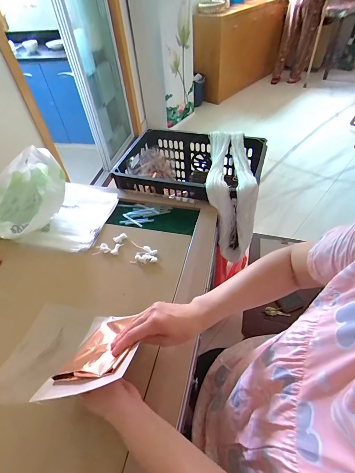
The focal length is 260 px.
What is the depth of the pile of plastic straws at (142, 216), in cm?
74.0
